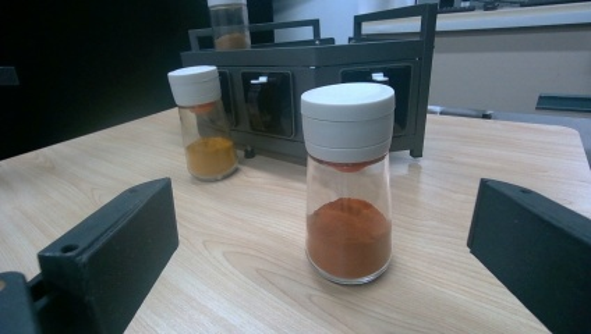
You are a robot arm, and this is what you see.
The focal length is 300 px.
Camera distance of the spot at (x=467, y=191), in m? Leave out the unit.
0.354
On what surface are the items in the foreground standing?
A light wood-grain tabletop.
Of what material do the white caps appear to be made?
Plastic.
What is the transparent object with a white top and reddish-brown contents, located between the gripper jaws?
It is a jar containing a reddish-brown powder that resembles a spice.
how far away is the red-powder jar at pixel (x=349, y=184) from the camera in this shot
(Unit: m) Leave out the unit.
0.207
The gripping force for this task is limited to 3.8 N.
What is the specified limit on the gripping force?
3.8 N.
